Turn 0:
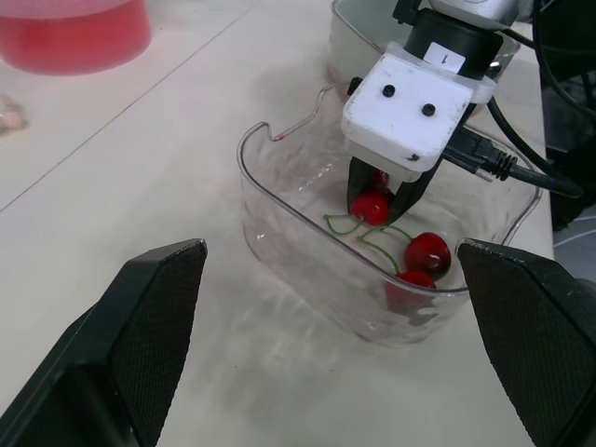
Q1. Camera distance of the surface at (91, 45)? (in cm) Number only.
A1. 36.6

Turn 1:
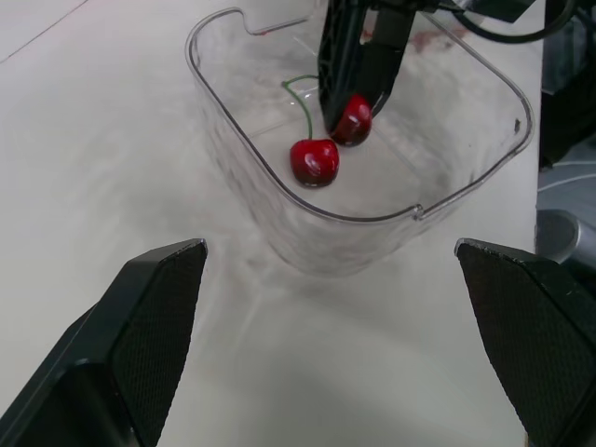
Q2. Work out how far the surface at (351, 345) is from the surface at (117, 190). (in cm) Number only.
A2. 15.8

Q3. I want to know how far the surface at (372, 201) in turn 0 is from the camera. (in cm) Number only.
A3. 25.2

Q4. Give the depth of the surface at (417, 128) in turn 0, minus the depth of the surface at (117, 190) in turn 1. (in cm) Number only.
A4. -6.8

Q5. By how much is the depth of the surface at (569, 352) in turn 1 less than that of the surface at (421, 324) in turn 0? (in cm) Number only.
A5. 16.5

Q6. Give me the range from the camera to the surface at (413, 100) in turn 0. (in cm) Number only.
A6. 15.1

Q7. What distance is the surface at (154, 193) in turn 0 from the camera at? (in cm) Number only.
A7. 28.1

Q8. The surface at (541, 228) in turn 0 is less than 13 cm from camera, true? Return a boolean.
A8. False

